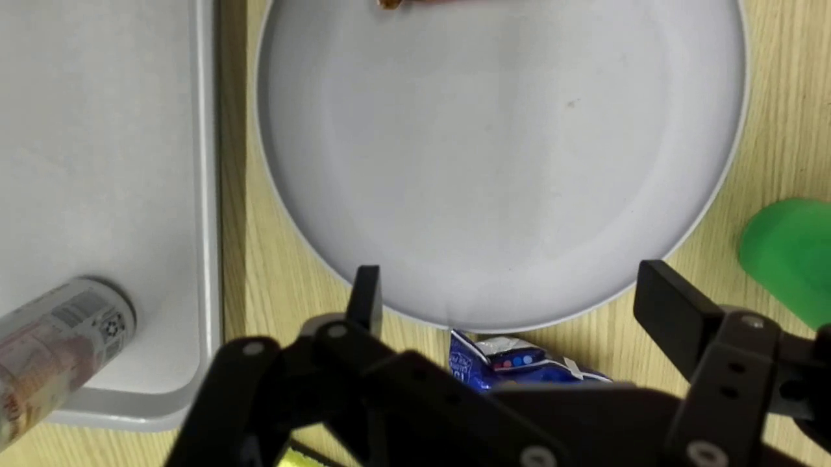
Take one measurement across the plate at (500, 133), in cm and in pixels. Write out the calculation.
Real span: about 25.9 cm
Edges: (267, 166), (728, 166)
Span in the image = 728 - 267 = 461 px
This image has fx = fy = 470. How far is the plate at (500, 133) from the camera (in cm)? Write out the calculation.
Distance from the camera = focal length * real span / span in the image = 470 * 25.9 / 461 = 26.4 cm
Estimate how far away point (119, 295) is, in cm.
30.3
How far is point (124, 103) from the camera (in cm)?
27.4
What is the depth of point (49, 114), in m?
0.277
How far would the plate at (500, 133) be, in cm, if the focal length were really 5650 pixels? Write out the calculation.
Distance from the camera = focal length * real span / span in the image = 5650 * 25.9 / 461 = 317.4 cm
